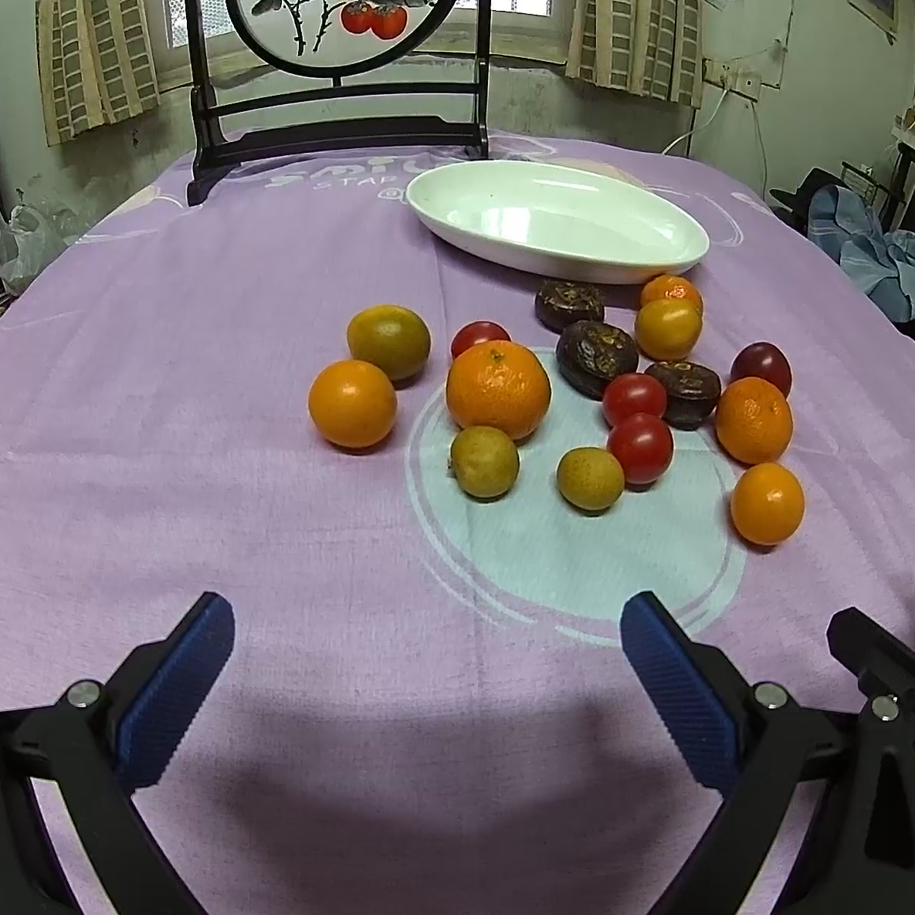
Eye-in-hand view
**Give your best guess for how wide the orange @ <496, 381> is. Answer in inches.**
1.7in

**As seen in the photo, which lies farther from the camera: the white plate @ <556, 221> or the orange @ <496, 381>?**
the white plate

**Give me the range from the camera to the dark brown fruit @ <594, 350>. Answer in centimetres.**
22.3cm

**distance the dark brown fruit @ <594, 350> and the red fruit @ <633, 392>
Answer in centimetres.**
3.3cm

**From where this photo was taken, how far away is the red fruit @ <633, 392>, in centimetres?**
20.3cm

